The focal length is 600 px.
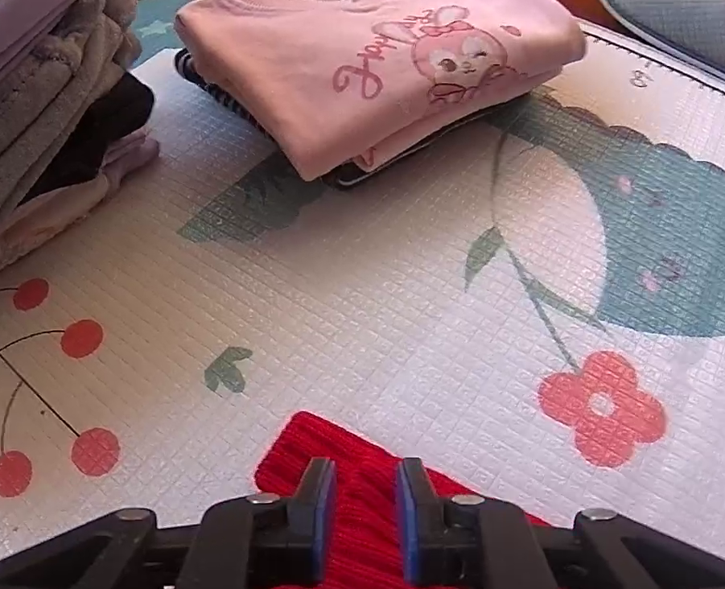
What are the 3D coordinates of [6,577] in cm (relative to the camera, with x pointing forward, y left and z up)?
(6.9, 5.2, -4.0)

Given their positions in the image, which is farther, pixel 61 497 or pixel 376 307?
pixel 376 307

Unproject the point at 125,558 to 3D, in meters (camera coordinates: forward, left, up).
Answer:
(0.078, 0.036, -0.039)

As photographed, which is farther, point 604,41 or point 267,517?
point 604,41

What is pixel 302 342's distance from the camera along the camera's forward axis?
274 millimetres

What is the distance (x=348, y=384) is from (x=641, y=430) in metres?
0.13

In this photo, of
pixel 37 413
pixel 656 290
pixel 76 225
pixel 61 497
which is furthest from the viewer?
pixel 76 225

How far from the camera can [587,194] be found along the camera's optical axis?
33.6cm

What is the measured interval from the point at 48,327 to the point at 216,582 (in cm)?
25.4

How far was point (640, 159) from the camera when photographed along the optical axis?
1.174ft

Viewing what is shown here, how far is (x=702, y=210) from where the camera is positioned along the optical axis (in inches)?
13.00

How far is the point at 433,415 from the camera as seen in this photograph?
0.818 ft

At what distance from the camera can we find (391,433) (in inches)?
9.63

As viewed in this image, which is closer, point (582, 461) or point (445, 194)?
point (582, 461)

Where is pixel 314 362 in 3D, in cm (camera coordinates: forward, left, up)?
(26.7, 2.2, -3.0)

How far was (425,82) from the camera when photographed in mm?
293

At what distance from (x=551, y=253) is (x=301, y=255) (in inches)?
5.16

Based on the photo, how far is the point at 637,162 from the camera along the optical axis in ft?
1.17

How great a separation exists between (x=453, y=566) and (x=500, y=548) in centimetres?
1.8

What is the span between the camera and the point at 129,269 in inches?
11.99

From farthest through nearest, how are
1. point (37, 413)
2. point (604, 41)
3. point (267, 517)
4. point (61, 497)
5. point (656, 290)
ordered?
point (604, 41)
point (656, 290)
point (37, 413)
point (61, 497)
point (267, 517)

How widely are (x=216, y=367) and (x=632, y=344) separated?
19.8 centimetres

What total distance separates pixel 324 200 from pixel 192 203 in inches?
3.01
